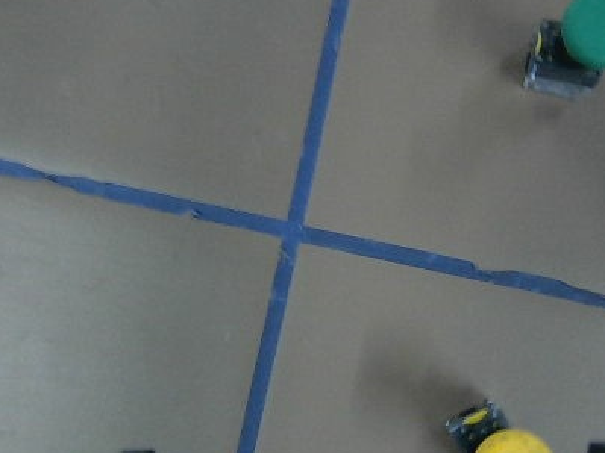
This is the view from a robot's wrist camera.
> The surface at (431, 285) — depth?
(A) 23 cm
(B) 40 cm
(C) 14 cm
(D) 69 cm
B
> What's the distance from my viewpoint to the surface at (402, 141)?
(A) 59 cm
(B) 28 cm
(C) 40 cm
C
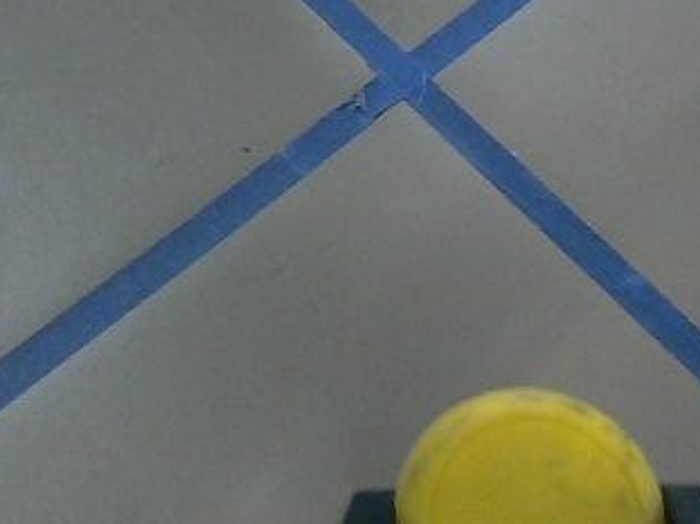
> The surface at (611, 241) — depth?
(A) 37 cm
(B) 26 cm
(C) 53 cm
B
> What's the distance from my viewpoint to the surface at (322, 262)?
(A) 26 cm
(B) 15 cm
A
